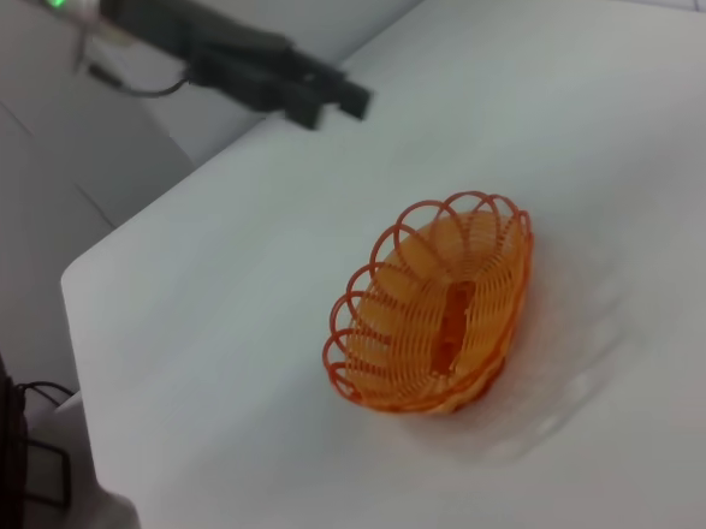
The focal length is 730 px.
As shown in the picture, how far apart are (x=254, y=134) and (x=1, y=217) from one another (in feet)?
1.624

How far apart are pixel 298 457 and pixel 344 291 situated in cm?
15.5

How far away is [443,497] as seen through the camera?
0.447 m

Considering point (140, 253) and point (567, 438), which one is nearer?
point (567, 438)

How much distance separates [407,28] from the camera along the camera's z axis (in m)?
0.932

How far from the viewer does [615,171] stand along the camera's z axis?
56.3cm

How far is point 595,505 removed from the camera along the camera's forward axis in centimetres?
39.8

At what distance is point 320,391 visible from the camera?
1.833ft

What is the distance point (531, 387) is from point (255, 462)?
21.3cm

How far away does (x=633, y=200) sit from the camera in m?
0.533

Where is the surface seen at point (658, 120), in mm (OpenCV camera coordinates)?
(242, -114, 578)

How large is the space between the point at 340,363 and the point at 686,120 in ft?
1.066

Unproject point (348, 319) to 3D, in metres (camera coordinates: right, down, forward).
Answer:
(-0.004, 0.045, 0.595)

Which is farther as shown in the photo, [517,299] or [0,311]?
[0,311]

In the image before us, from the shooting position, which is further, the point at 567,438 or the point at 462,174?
the point at 462,174

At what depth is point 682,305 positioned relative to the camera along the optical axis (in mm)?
454

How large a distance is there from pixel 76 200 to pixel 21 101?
177 millimetres

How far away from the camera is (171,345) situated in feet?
2.292

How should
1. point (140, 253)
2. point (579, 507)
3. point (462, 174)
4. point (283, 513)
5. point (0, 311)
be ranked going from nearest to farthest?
point (579, 507)
point (283, 513)
point (462, 174)
point (140, 253)
point (0, 311)

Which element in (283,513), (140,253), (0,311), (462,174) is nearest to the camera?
(283,513)

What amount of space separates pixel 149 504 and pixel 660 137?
0.486 metres

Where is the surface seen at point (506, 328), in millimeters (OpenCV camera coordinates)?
(102, 43, 482)

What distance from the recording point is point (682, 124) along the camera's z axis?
1.843 ft
